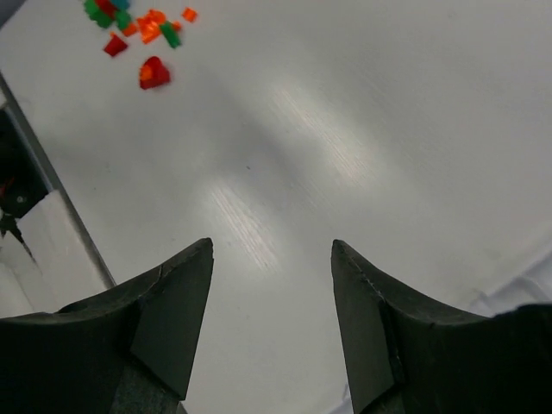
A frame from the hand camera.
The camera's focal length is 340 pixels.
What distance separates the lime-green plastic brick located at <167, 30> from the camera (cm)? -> 48.7 centimetres, roughly.
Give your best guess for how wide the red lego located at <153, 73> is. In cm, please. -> Maybe 3.8 centimetres.
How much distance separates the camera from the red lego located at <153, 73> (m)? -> Its depth is about 0.480 metres.
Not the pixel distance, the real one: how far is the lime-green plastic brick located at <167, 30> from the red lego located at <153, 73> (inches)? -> 2.7 inches or so.
